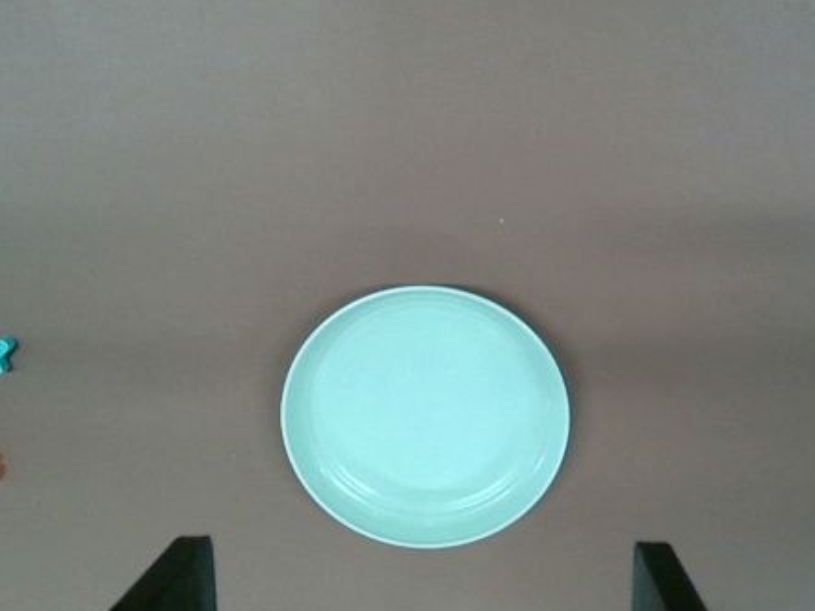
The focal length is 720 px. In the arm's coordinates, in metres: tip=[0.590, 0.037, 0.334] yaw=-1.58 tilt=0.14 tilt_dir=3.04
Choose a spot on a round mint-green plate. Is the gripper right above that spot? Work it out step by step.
Round mint-green plate: at (426, 409)
Going straight down, the gripper lands at: (463, 260)
Gap right in the image ≈ -0.028 m
Gap up in the image ≈ -0.108 m
Image right, in the arm's axes = (cos(yaw), sin(yaw)) = (cos(-1.58), sin(-1.58)) = (-0.009, -1.000)
Image up, in the arm's axes = (-sin(yaw), cos(yaw)) = (1.000, -0.009)
Move = gap right * image right + gap up * image up = -0.028 * (-0.009, -1.000) + (-0.108) * (1.000, -0.009) = (-0.108, 0.029) m
Target = tip + move = (0.590, 0.037) + (-0.108, 0.029) = (0.482, 0.066) m
Distance to move = sqrt((-0.108)^2 + 0.029^2) = 0.112 m
Lined up (within 0.02 m)? 0.112 >= 0.02, so no
